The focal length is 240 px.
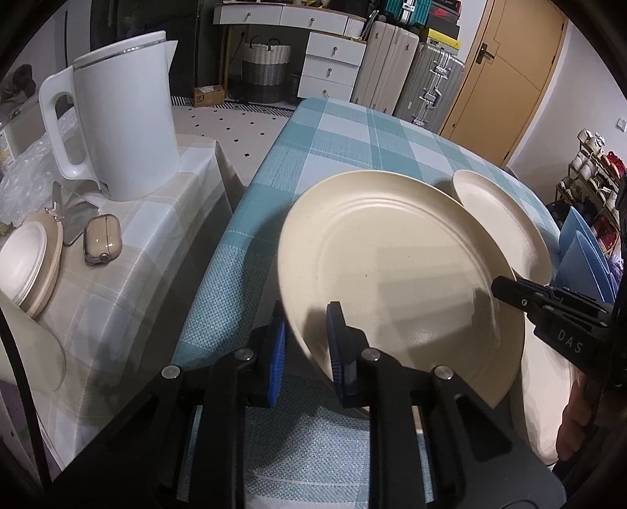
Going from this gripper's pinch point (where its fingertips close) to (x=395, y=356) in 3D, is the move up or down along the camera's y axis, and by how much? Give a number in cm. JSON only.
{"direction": "down", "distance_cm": 3.3}

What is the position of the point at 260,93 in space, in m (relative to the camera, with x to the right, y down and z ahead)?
(-0.332, -1.050, 1.407)

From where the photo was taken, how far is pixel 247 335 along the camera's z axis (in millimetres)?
128

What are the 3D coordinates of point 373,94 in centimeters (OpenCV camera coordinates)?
(42.0, -97.6, 130.2)

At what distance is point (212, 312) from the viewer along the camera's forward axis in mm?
131

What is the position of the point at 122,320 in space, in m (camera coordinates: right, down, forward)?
(-0.207, 0.085, 0.199)

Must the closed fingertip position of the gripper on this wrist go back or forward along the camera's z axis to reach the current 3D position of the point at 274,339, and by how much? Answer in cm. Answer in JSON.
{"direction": "back", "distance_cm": 4.4}

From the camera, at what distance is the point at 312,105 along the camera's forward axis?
1.249 feet

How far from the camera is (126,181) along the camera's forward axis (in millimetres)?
257

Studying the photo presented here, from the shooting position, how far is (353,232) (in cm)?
17.9

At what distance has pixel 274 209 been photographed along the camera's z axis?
7.71 inches

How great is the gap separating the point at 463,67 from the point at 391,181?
1.582 m

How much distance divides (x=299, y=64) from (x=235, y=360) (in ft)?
5.721

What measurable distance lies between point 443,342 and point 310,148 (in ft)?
0.799

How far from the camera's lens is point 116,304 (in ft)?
0.626

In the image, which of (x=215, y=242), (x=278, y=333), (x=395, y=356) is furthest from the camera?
(x=215, y=242)

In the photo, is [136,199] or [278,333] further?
[136,199]

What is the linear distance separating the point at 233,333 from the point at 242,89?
180.6cm

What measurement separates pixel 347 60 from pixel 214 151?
1312 mm

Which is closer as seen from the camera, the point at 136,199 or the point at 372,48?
the point at 136,199

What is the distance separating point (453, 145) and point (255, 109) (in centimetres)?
135.3

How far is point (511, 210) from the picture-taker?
281 millimetres

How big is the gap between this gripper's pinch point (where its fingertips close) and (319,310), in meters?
0.008

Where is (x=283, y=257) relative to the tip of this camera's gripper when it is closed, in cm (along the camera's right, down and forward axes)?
(-1.4, -2.7, 0.5)

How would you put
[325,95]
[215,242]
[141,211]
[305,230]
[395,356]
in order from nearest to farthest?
[395,356] → [305,230] → [141,211] → [215,242] → [325,95]

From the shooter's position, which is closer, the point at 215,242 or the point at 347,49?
the point at 215,242

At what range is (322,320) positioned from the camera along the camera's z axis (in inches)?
5.17
